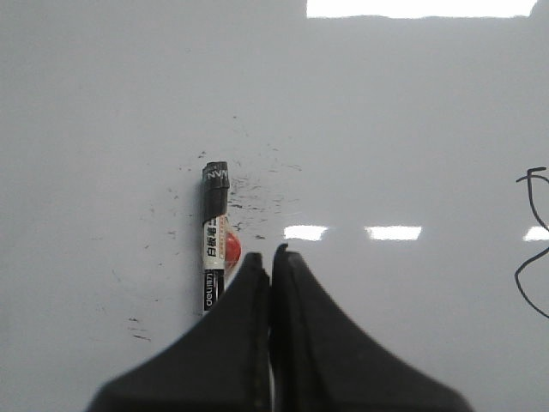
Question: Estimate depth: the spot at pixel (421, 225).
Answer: 13.4 in

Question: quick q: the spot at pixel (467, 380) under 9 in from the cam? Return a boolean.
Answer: false

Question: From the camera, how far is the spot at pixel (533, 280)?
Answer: 13.3 in

